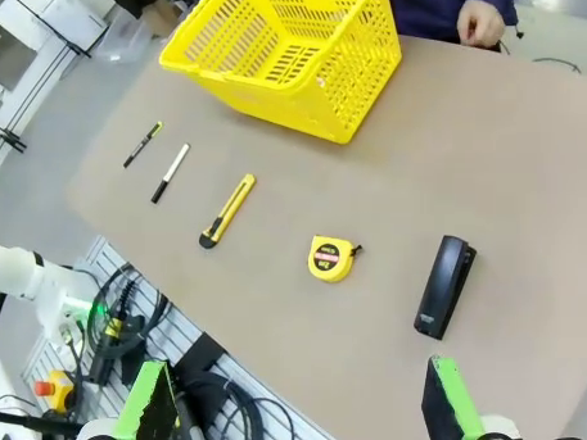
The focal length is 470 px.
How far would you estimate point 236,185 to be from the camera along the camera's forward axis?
80.1cm

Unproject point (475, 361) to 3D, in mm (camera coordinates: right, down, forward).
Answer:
(209, 161, 489)

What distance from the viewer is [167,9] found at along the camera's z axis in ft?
8.059

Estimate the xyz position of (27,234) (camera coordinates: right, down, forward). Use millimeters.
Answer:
(-1891, 96, 2950)

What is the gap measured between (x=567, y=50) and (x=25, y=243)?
3384 mm

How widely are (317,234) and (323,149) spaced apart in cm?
14.8

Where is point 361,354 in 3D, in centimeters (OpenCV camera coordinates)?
(8.5, 16.8, 56.2)

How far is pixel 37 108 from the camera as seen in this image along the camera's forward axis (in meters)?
3.909

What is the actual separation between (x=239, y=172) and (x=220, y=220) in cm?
9.8

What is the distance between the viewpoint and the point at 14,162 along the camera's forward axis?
3651 mm

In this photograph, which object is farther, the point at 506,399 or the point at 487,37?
the point at 487,37

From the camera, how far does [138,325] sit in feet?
3.172

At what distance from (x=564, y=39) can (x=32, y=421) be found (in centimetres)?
211.3

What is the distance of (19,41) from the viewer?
3.595m

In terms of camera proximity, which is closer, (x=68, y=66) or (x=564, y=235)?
(x=564, y=235)

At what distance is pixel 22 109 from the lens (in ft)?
12.517

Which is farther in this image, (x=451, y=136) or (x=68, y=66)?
(x=68, y=66)

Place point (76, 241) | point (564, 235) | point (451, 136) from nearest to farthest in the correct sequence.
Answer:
point (564, 235) → point (451, 136) → point (76, 241)

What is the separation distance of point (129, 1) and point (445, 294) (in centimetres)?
230.1

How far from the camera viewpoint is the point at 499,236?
0.538 metres

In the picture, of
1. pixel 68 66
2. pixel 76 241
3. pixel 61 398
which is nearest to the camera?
pixel 61 398

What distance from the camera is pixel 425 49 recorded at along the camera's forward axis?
0.721 meters

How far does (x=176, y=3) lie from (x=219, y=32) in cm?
264.2
